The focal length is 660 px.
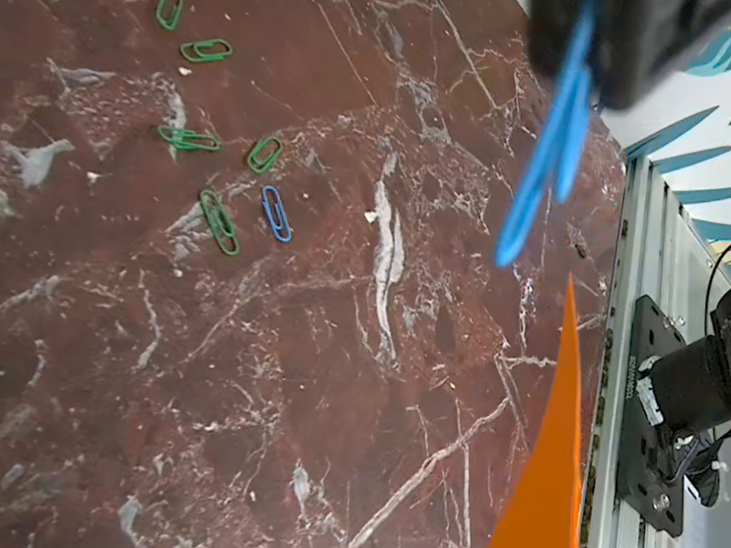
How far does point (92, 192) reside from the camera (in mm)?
292

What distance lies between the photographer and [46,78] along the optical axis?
0.30m

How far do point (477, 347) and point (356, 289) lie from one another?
0.08 meters

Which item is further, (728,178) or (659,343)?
(728,178)

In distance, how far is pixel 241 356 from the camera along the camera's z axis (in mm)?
293

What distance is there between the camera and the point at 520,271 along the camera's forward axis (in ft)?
1.47

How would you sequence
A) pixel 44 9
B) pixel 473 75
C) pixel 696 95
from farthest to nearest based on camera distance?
pixel 696 95 > pixel 473 75 > pixel 44 9

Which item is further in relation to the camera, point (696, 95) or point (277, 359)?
point (696, 95)

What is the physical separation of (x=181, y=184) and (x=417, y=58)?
0.729 ft

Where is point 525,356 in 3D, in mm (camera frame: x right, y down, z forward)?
(102, 48, 413)

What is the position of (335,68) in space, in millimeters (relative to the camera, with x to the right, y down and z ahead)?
(-10, -106, 418)

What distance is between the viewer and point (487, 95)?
20.62 inches

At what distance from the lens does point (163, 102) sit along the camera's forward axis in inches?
13.06

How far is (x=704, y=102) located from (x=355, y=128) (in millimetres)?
430

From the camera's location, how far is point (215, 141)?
0.34m

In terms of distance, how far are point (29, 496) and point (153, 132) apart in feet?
0.48

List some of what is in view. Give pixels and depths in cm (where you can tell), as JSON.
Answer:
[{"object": "dark red marble tabletop", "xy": [24, 509], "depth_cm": 22.7}, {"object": "thin blue wire paperclip", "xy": [544, 175]}]

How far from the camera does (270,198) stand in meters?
0.34
